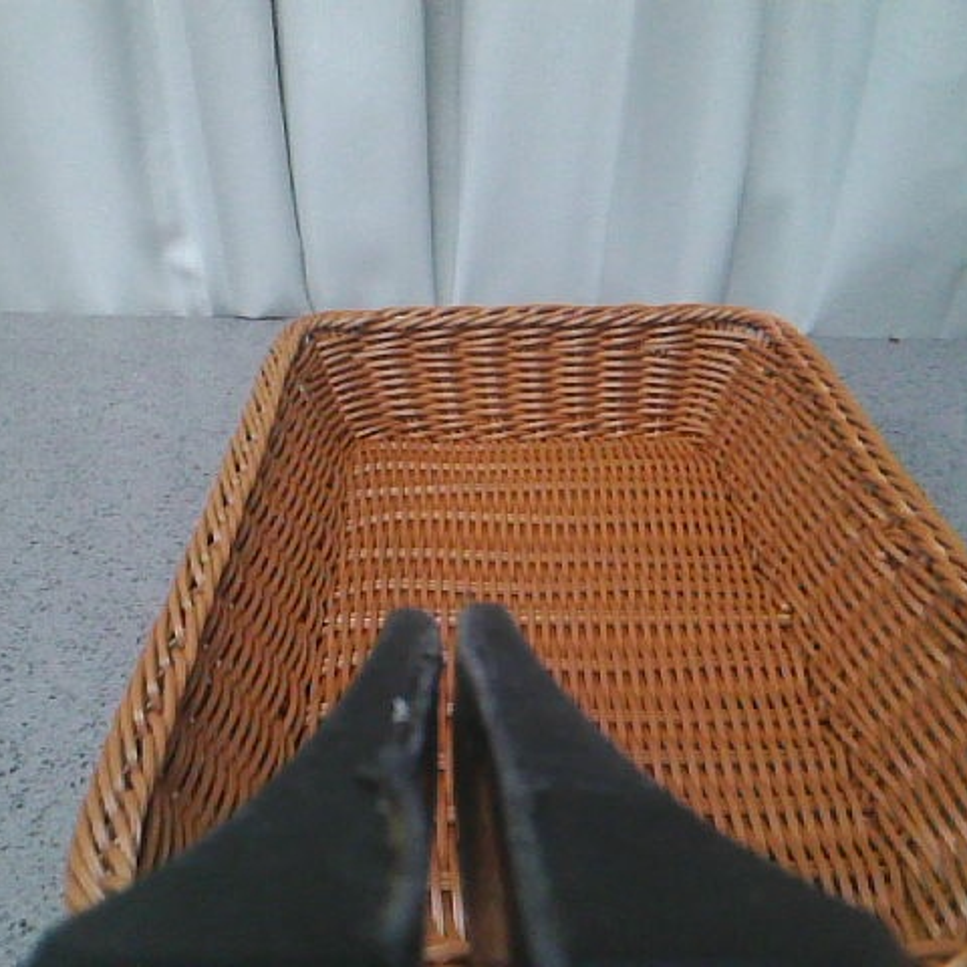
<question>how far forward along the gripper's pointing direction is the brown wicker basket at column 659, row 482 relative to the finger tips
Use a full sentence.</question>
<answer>The approach-axis offset between the TCP and the brown wicker basket at column 659, row 482 is 12.0 inches.</answer>
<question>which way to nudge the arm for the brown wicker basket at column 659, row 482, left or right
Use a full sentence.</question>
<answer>To center on the brown wicker basket at column 659, row 482, the arm must translate right.</answer>
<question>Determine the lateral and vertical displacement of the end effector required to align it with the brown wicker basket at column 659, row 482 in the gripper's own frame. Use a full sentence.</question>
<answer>To center the brown wicker basket at column 659, row 482 on the tool axis, the gripper moves 3.9 inches to the right and 3.8 inches down.</answer>
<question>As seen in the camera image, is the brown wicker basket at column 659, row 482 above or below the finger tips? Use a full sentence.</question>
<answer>The brown wicker basket at column 659, row 482 appears above the finger tips in the camera image.</answer>
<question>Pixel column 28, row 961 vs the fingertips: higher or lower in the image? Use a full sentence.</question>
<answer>Pixel column 28, row 961 is lower in the image.</answer>
